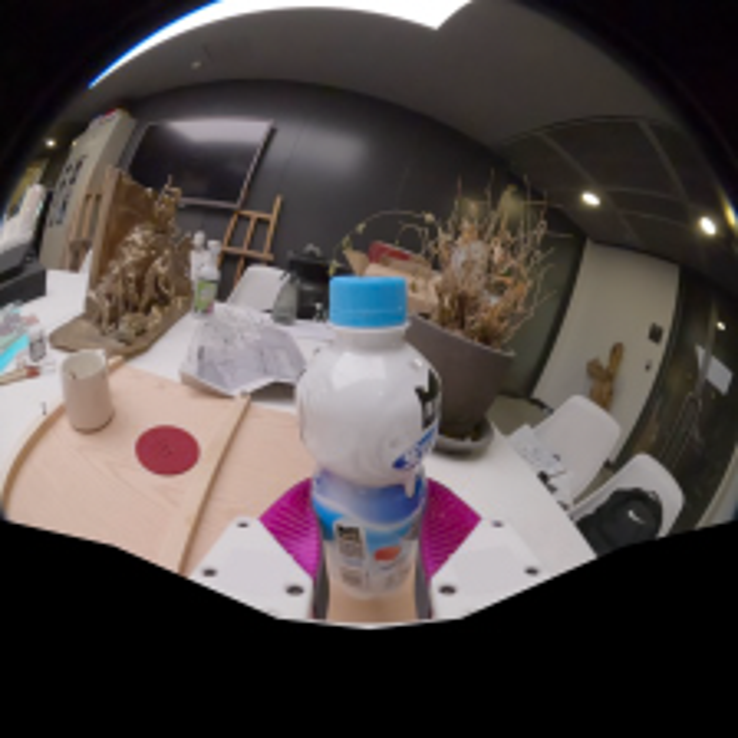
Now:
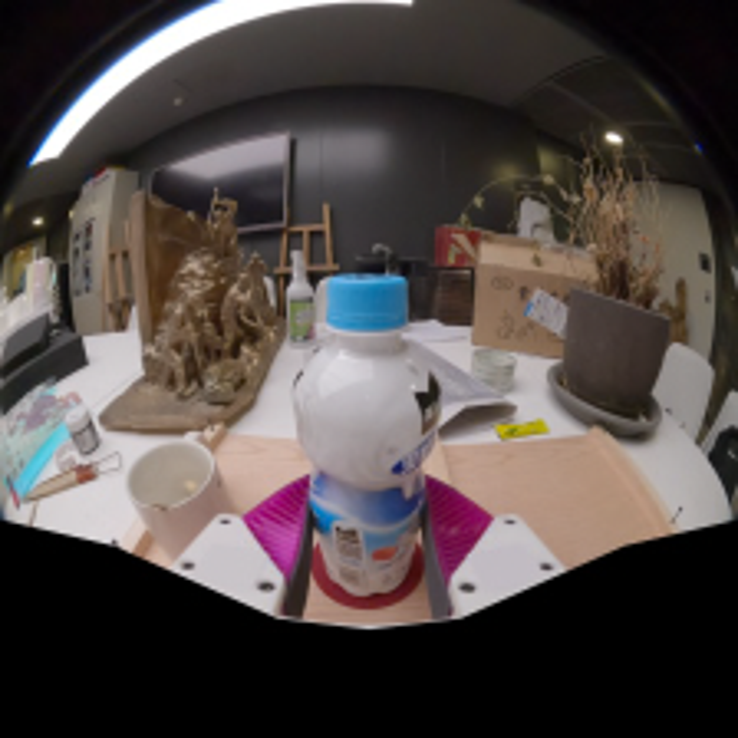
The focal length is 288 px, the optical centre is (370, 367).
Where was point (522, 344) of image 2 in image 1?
hidden
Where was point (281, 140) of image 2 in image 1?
[263, 125]
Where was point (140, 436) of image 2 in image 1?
[71, 352]
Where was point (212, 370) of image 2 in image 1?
[125, 318]
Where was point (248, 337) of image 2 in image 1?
[161, 301]
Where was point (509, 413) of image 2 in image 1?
hidden
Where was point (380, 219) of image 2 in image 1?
[324, 221]
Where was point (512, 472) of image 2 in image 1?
[293, 435]
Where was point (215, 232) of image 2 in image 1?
[159, 212]
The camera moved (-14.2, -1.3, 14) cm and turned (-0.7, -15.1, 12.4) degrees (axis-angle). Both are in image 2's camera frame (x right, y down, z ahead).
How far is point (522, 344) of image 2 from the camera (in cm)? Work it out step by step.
Same point in image 1: hidden, so can't triangulate
Depth by eye ≈ 66.7 cm
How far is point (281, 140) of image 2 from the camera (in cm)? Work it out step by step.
Same point in image 1: (263, 125)
Lens distortion: too large to triangulate
Depth by eye ≈ 169.4 cm
